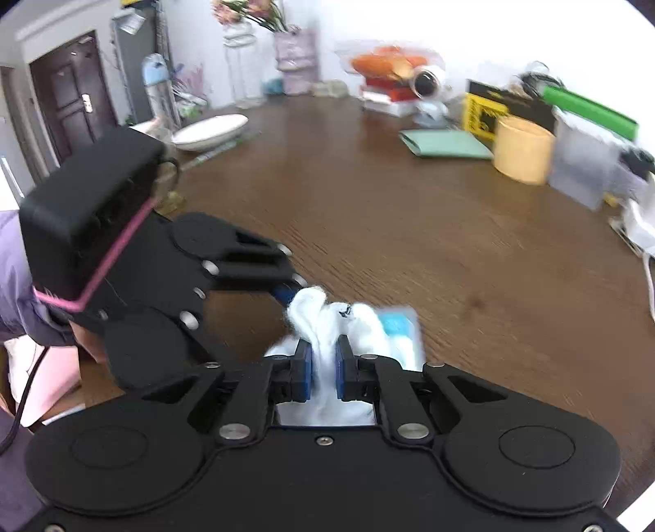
nearest pick (the spot at pixel (528, 300), the spot at pixel (476, 210)): the spot at pixel (528, 300)
further back: the spot at pixel (379, 142) or the spot at pixel (270, 71): the spot at pixel (270, 71)
farthest of the spot at pixel (464, 391) and the spot at pixel (368, 285): the spot at pixel (368, 285)
depth reading for the spot at pixel (105, 180): 9.3 centimeters
measured distance the spot at pixel (105, 180) to the spot at pixel (476, 210): 33.2 centimeters
